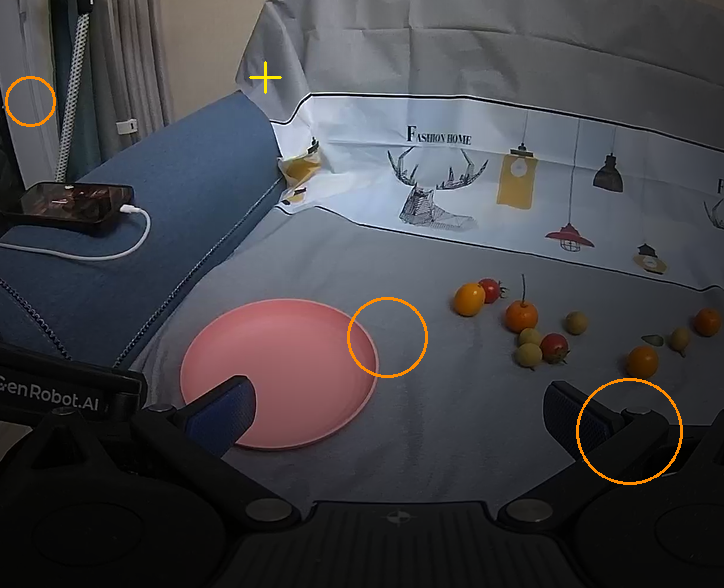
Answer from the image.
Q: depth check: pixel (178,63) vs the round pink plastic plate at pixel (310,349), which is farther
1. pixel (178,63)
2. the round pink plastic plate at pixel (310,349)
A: 1
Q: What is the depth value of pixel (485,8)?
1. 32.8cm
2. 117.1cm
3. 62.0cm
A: 3
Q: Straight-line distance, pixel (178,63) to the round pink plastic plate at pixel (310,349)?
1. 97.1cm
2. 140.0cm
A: 1
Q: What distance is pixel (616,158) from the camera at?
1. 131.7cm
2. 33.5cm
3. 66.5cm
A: 3
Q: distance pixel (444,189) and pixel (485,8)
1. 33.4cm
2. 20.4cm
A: 1
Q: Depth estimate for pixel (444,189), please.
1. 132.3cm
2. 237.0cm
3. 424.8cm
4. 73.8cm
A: 4
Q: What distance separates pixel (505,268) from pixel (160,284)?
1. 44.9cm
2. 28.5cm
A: 1
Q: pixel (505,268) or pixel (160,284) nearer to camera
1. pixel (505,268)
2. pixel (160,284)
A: 2
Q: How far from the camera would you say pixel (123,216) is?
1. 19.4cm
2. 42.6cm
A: 2
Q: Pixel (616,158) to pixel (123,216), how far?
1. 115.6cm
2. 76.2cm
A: 2
